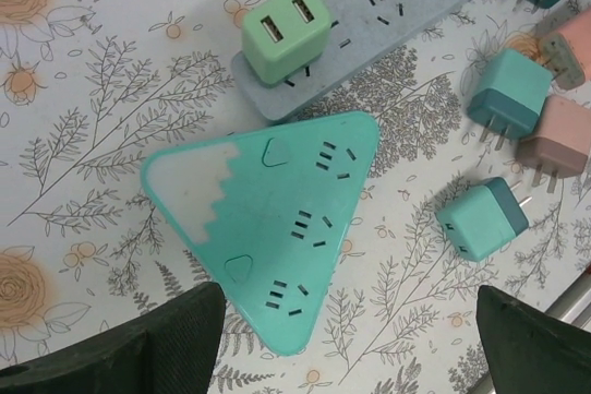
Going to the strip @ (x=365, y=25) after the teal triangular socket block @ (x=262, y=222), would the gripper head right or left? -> right
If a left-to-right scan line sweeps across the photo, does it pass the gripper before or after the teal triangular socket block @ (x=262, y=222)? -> after
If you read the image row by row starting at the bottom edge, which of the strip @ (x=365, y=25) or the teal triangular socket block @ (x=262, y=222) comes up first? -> the teal triangular socket block
